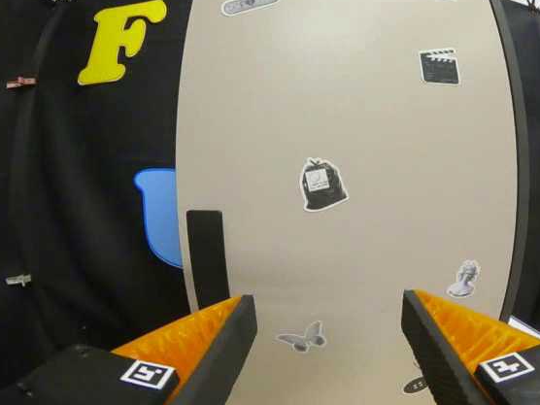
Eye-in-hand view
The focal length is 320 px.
the spot at pixel (100, 83) z distance from camera (inches) = 30.5
the dark vertical handle at (207, 256) z distance from camera (inches) = 11.1
the shoe cabinet at (348, 188) z distance from camera (inches) = 10.8
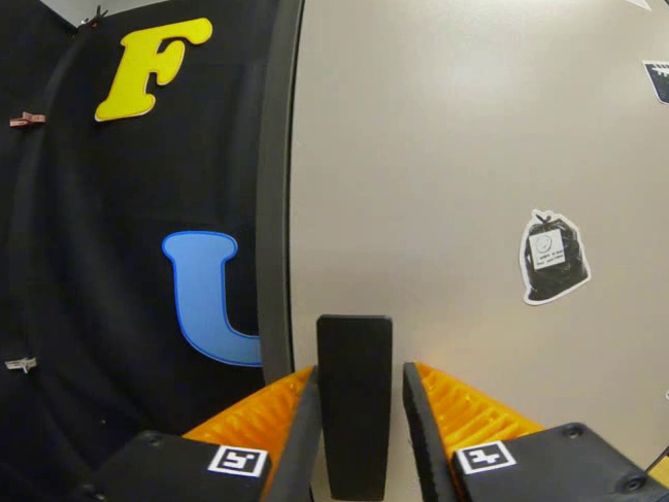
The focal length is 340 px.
the spot at pixel (170, 316) z distance from camera (inches) = 25.2
the spot at pixel (180, 381) z distance from camera (inches) = 25.5
the spot at pixel (208, 397) z distance from camera (inches) = 25.6
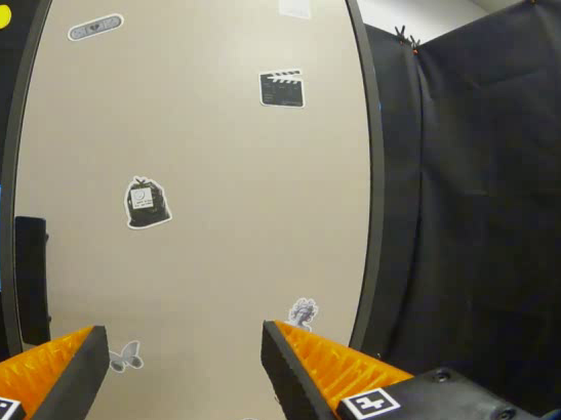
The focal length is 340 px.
the shoe cabinet at (193, 212) z distance from camera (inches) = 12.4
the spot at pixel (222, 10) z distance from camera (inches) = 12.6
the spot at pixel (98, 49) z distance from camera (inches) = 11.0
